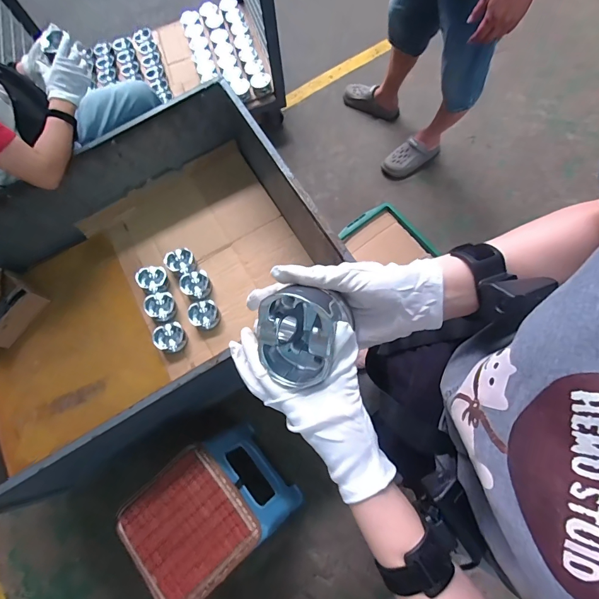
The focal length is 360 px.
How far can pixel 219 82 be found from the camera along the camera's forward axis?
100.5cm

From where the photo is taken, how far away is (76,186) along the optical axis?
1.056 metres

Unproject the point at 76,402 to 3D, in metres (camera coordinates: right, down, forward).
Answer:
(-0.642, 0.297, 1.036)

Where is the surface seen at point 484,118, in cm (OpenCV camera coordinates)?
(84.2, -82.4, 163.6)

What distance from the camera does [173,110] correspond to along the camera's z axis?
0.999 meters

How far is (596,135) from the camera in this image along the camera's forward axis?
153.8cm

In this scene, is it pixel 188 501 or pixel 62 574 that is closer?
pixel 188 501

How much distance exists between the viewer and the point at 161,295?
107.7cm

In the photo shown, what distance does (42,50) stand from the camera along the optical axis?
0.920 meters

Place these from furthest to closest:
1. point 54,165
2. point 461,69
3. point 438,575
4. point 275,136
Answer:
point 275,136
point 461,69
point 54,165
point 438,575

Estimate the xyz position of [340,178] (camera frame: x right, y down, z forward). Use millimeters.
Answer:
(199, -582, 1735)

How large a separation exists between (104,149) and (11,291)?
510 millimetres

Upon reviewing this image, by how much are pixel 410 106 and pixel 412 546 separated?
1.796 meters

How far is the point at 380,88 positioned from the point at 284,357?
1627mm

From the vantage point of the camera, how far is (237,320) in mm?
1103

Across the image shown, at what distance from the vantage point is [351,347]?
1.002ft

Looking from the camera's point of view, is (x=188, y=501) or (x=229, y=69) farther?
(x=229, y=69)

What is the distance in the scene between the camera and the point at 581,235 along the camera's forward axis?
0.334m

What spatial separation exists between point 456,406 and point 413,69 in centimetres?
154.8

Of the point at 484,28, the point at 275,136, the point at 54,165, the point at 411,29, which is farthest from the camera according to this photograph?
the point at 275,136

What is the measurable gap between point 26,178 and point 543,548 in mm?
1142

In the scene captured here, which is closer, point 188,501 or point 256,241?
point 188,501

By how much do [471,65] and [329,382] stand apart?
3.953 ft
